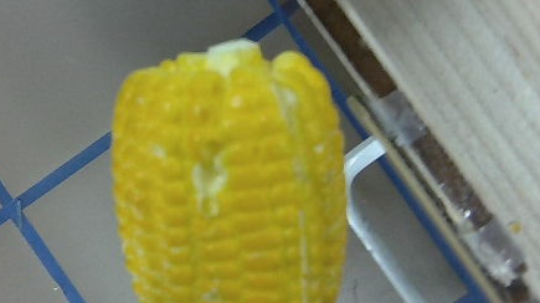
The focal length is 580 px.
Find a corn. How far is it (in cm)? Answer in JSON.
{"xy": [230, 178], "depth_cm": 10.7}
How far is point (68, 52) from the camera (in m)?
0.427
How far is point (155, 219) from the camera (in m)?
0.112
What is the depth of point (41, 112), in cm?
43.4
